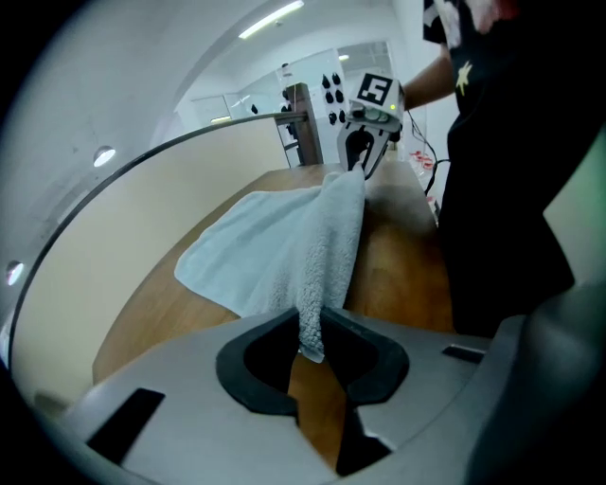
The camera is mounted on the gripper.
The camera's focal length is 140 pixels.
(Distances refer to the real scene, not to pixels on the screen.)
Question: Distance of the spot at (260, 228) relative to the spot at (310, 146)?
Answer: Approx. 1.208 metres.

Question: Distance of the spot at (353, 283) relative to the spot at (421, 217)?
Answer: Approx. 0.165 metres.

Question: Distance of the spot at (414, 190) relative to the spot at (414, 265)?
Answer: Approx. 0.198 metres.

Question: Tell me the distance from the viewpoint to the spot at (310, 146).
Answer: Approx. 1.124 metres.

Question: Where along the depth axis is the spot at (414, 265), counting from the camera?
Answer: Approx. 0.144 metres.

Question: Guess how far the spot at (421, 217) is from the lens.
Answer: Approx. 0.194 metres.

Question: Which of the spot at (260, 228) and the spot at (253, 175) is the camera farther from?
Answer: The spot at (253, 175).

